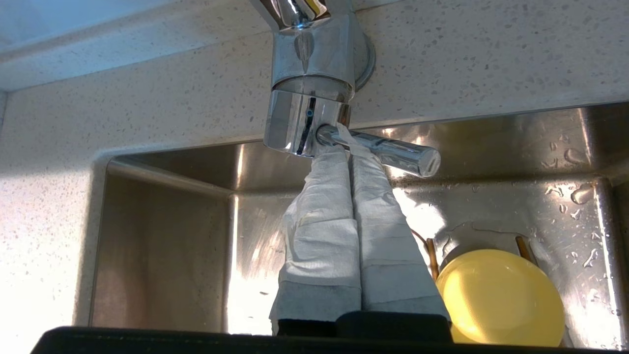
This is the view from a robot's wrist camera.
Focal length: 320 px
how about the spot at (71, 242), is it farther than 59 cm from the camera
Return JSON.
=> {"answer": false}
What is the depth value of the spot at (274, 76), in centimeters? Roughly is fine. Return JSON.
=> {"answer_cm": 17}
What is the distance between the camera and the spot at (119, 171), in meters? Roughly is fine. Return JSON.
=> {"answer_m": 0.34}
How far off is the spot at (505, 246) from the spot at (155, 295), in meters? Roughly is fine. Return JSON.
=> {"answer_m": 0.41}
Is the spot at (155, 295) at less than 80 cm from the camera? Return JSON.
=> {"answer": true}
